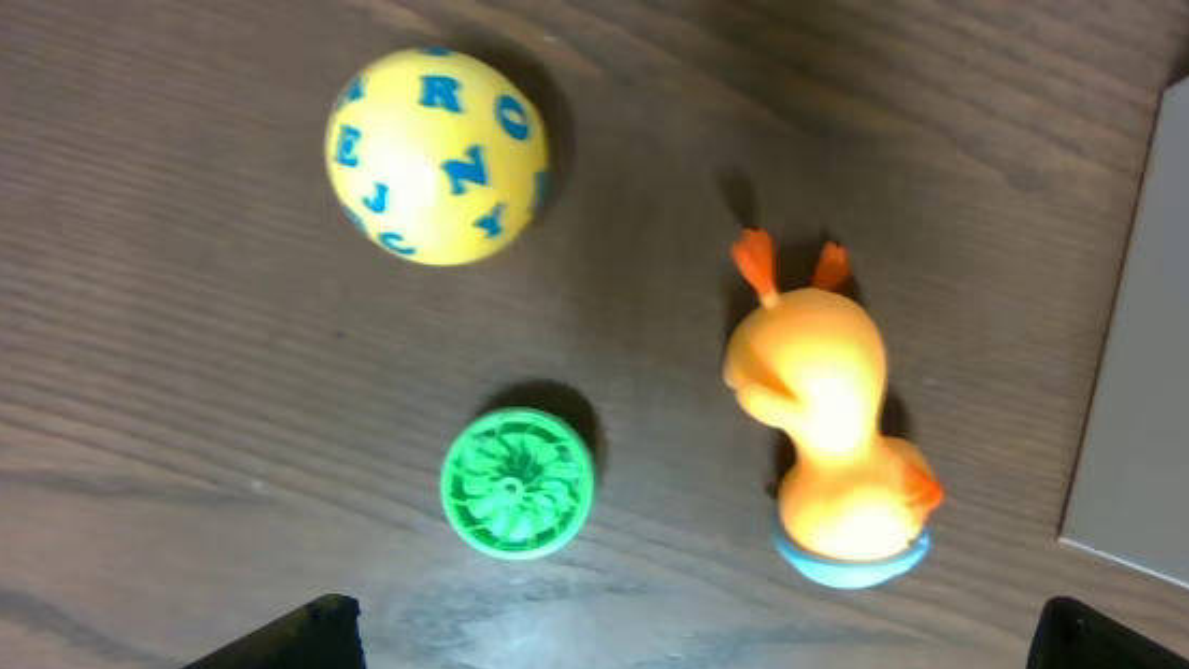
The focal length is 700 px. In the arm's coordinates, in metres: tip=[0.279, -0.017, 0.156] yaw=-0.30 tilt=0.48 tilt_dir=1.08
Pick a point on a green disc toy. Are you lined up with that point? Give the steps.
Green disc toy: pixel (517, 465)
Spot straight below the gripper: (638, 484)
Offset right in the image ≈ -0.042 m
Offset up in the image ≈ 0.009 m
Image right, in the arm's axes = (cos(yaw), sin(yaw)) = (cos(-0.30), sin(-0.30)) = (0.955, -0.296)
Image up, in the arm's axes = (-sin(yaw), cos(yaw)) = (0.296, 0.955)
Move = offset right * image right + offset up * image up = -0.042 * (0.955, -0.296) + 0.009 * (0.296, 0.955) = (-0.037, 0.021) m
Target = tip + move = (0.279, -0.017) + (-0.037, 0.021) = (0.242, 0.004) m
Distance to move = sqrt((-0.037)^2 + 0.021^2) = 0.043 m
Lined up (within 0.02 m)? 0.043 >= 0.02, so no
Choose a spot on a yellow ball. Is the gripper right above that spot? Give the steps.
Yellow ball: pixel (435, 151)
Spot straight below the gripper: (638, 484)
Offset right in the image ≈ -0.060 m
Offset up in the image ≈ 0.101 m
Image right, in the arm's axes = (cos(yaw), sin(yaw)) = (cos(-0.30), sin(-0.30)) = (0.955, -0.296)
Image up, in the arm's axes = (-sin(yaw), cos(yaw)) = (0.296, 0.955)
Move = offset right * image right + offset up * image up = -0.060 * (0.955, -0.296) + 0.101 * (0.296, 0.955) = (-0.027, 0.114) m
Target = tip + move = (0.279, -0.017) + (-0.027, 0.114) = (0.252, 0.097) m
Distance to move = sqrt((-0.027)^2 + 0.114^2) = 0.117 m
Lined up (within 0.02 m)? 0.117 >= 0.02, so no
